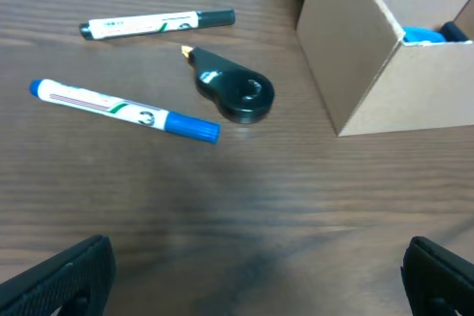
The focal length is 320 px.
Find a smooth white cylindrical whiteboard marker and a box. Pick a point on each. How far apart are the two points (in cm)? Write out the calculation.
Smooth white cylindrical whiteboard marker: pixel (116, 108), depth ~ 22.6 cm
Box: pixel (399, 86), depth ~ 21.4 cm
Difference across the image ~ 19.9 cm
Depth difference = 22.6 - 21.4 = 1.2 cm
Total distance = sqrt(difference across the image**2 + depth difference**2) = sqrt(19.9**2 + 1.2**2) = 19.9 cm
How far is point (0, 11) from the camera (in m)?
0.281
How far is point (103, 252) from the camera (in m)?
0.091
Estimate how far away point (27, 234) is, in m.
0.185
